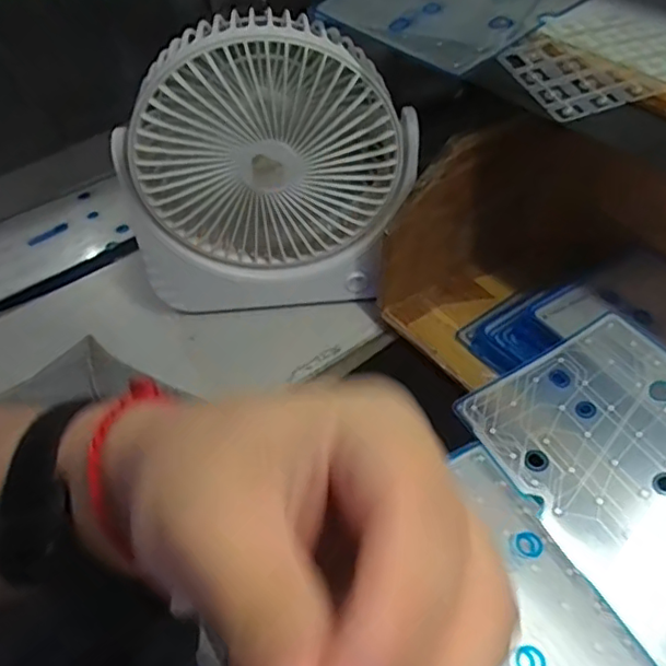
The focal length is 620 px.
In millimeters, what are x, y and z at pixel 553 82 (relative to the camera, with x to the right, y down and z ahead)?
(100, -113, 279)

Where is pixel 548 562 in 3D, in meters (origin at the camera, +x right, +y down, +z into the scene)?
(0.098, 0.104, 0.280)

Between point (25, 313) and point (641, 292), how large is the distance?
45.0cm

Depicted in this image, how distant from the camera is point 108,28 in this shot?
0.677 meters

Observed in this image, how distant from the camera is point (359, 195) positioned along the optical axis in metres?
0.422

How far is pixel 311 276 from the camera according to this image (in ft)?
1.508

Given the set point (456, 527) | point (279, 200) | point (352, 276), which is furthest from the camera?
point (352, 276)

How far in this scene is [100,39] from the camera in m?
0.677

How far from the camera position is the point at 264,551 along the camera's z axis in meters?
0.136

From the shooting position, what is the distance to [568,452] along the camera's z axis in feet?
1.028

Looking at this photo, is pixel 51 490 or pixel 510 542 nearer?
pixel 51 490

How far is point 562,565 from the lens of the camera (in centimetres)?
27.9

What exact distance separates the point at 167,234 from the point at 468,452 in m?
0.247

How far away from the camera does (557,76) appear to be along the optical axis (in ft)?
0.926

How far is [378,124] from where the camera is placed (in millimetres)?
371

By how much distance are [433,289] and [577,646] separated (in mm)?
269

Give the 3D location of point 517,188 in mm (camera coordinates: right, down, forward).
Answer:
(139, -109, 464)

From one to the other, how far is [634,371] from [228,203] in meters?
0.269

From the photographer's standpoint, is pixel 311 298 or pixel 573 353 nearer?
pixel 573 353

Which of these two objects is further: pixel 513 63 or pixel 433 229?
pixel 433 229

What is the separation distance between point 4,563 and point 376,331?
29.3 centimetres

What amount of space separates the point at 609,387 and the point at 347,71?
0.224 m

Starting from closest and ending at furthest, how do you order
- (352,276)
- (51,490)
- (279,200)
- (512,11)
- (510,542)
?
(51,490), (510,542), (512,11), (279,200), (352,276)
